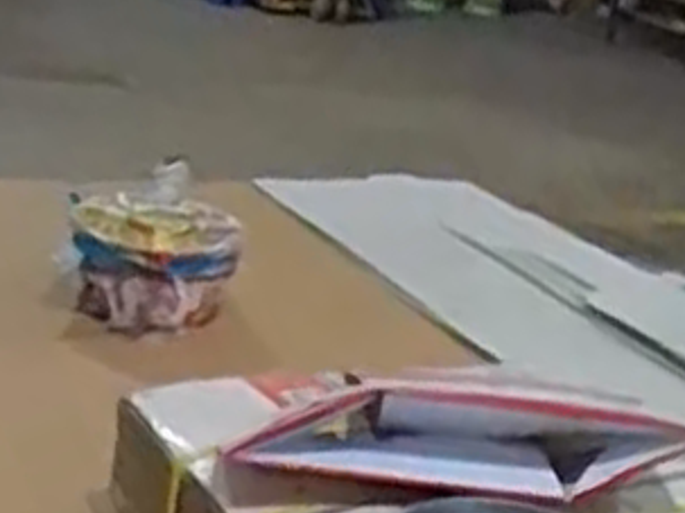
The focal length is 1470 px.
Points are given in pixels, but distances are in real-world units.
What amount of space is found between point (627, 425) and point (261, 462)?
0.269 metres

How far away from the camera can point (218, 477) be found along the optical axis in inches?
39.73

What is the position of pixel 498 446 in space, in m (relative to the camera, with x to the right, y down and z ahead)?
(0.113, 0.138, 1.059)

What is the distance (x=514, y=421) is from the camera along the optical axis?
41.65 inches

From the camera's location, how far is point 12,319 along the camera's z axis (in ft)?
6.055

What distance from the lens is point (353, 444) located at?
105.3 centimetres

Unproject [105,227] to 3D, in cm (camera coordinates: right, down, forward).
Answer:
(-27.3, -3.3, 172.2)

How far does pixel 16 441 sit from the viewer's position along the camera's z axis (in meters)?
1.768

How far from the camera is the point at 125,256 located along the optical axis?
1.649 meters

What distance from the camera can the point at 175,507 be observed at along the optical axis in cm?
107.4

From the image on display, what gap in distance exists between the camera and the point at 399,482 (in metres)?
1.005

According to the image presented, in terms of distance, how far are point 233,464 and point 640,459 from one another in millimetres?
279

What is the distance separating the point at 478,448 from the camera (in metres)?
1.060

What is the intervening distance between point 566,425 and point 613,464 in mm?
53

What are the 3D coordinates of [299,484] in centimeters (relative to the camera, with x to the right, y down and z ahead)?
(-2.9, 15.6, 100.5)
